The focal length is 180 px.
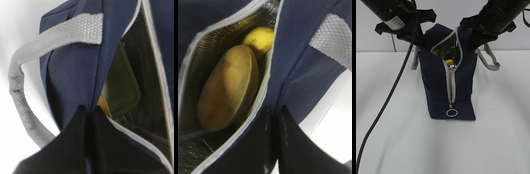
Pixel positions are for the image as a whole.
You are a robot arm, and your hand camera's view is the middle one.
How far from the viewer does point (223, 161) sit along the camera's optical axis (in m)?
0.07

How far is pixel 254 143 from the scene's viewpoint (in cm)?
7.7

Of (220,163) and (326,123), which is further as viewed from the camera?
(326,123)

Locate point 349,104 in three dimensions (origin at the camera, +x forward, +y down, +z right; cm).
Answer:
(29.0, 3.0, 14.0)

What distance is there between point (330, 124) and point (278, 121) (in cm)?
23.2

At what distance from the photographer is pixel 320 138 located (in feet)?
1.01

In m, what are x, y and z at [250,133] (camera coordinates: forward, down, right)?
(0.085, 0.022, -0.006)

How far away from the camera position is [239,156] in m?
0.07

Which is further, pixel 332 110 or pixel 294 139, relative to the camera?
pixel 332 110

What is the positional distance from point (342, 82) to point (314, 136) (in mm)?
105

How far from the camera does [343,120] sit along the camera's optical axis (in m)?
0.29

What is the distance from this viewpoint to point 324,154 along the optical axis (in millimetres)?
65

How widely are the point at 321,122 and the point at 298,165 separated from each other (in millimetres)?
263

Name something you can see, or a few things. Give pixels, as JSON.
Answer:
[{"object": "banana", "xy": [258, 38]}, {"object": "bread", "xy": [228, 92]}]

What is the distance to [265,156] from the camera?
0.07 metres

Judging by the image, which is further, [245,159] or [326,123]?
[326,123]

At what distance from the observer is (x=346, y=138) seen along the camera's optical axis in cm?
29.4
